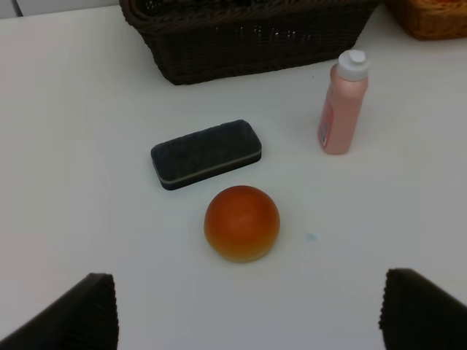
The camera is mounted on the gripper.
If I drag the upright pink bottle at (x=343, y=102) straight away from the peach-coloured round fruit at (x=242, y=222), which way does it move in the image, left or right? Format: JSON
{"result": "right"}
Which direction, left or right, would the peach-coloured round fruit at (x=242, y=222) need to go to end up on the other side of the upright pink bottle at (x=343, y=102) as seen by the camera? Format: JSON
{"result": "right"}
If you pan a magnifier downward starting at the photo's top edge, which of the peach-coloured round fruit at (x=242, y=222) or the dark eraser block at (x=206, y=153) does it pass over first? Format: JSON
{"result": "the dark eraser block"}
Which has less clearance from the photo's bottom edge, the dark eraser block at (x=206, y=153) or the peach-coloured round fruit at (x=242, y=222)? Format: JSON
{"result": "the peach-coloured round fruit"}
